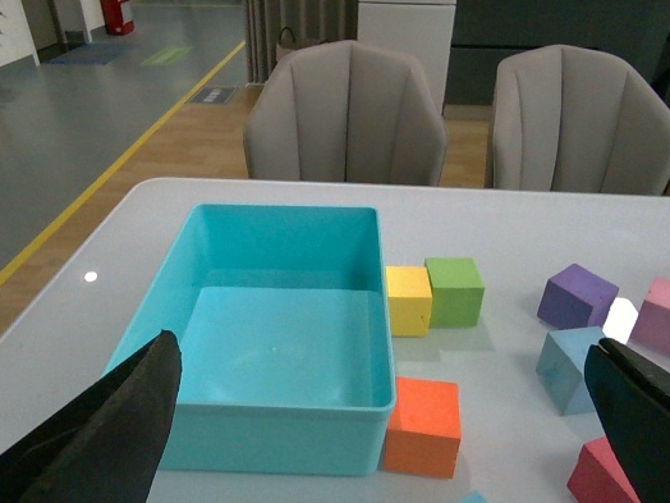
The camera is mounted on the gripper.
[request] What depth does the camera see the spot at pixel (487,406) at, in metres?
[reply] 0.515 m
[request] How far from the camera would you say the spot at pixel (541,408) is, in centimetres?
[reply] 51.3 cm
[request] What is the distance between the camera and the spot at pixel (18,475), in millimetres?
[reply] 63 mm
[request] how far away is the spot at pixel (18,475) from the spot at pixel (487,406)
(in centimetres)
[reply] 50.7 cm
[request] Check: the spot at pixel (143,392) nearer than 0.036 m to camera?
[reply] no
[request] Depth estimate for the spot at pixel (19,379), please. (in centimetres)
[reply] 53.5 cm
